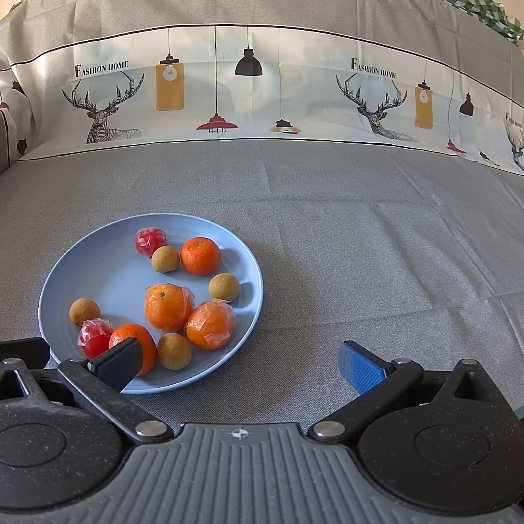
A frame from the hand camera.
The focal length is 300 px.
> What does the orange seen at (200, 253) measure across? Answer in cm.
About 3.6 cm, judging by the image.
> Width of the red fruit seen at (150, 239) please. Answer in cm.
Around 3.1 cm across.
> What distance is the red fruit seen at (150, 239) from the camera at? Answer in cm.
The camera is 28.4 cm from the red fruit seen at (150, 239).
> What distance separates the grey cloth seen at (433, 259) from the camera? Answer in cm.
31.1 cm, roughly.
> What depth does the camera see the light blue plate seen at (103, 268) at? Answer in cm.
Roughly 28.1 cm.
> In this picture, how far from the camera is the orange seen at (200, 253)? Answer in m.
0.268 m or so.
